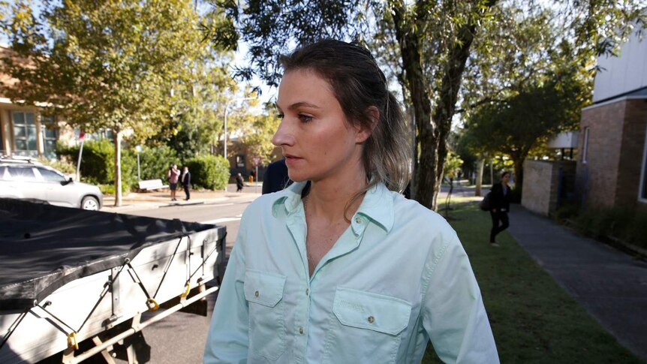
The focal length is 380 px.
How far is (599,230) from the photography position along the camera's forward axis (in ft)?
35.0

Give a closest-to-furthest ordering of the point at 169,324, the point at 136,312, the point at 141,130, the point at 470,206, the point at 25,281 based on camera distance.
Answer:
the point at 25,281, the point at 136,312, the point at 169,324, the point at 141,130, the point at 470,206

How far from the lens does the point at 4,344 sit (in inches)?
70.7

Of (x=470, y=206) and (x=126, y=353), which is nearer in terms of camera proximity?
(x=126, y=353)

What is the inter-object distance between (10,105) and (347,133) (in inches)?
1060

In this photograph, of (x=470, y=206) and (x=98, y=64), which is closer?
(x=98, y=64)

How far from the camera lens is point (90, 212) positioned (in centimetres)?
429

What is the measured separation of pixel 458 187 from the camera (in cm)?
4372

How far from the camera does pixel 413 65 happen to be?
17.3 feet

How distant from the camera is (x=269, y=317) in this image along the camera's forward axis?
147 centimetres

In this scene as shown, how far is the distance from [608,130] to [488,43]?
10016 mm

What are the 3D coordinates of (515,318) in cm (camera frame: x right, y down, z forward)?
(258, 184, 516)

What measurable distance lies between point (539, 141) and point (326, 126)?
28.4 m

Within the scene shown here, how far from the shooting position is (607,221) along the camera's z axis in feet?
35.3

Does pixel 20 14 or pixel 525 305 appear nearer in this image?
pixel 525 305

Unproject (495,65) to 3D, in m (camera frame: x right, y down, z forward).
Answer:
(3.89, -2.63, 8.67)

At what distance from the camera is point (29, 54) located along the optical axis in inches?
545

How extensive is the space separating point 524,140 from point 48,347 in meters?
25.1

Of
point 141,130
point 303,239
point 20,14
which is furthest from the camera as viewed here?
point 141,130

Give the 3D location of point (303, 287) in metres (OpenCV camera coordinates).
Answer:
(-0.07, 0.39, 1.41)

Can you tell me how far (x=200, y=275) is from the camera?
3469 mm

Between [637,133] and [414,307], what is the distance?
13.7 m

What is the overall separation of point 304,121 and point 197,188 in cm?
2837
